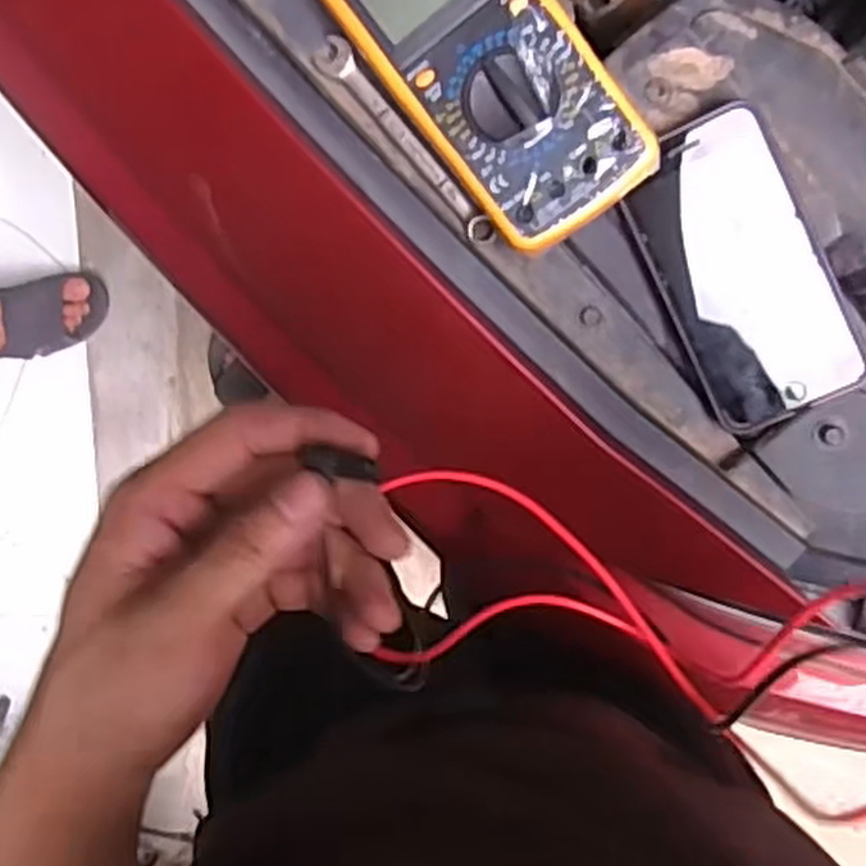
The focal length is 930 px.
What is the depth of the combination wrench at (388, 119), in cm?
49.5
